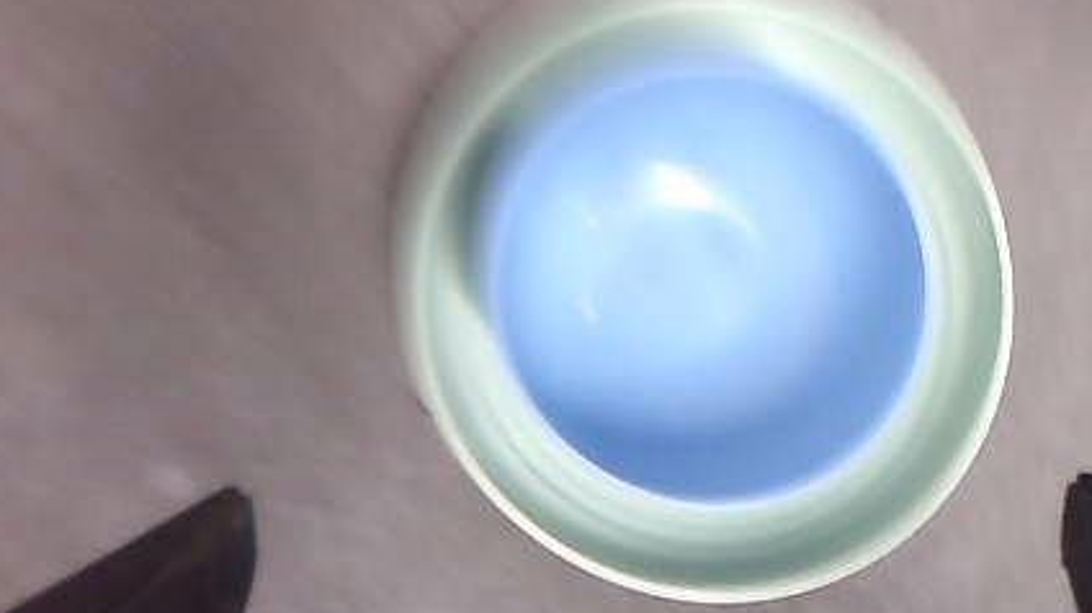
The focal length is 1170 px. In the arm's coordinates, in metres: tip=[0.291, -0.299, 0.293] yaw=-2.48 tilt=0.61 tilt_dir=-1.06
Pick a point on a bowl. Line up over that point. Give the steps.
Bowl: pixel (696, 276)
Spot straight below the gripper: (590, 517)
Error right in the picture ≈ 0.035 m
Error up in the picture ≈ 0.079 m
Picture right, in the arm's axes = (cos(yaw), sin(yaw)) = (cos(-2.48), sin(-2.48)) = (-0.789, -0.614)
Picture up, in the arm's axes = (-sin(yaw), cos(yaw)) = (0.614, -0.789)
Move = error right × picture right + error up × picture up = 0.035 × (-0.789, -0.614) + 0.079 × (0.614, -0.789) = (0.021, -0.084) m
New position = tip + move = (0.291, -0.299) + (0.021, -0.084) = (0.312, -0.383) m
Distance to move = √(0.021² + (-0.084)²) = 0.087 m
Lined up before the move (within 0.02 m)? 0.087 ≥ 0.02, so no
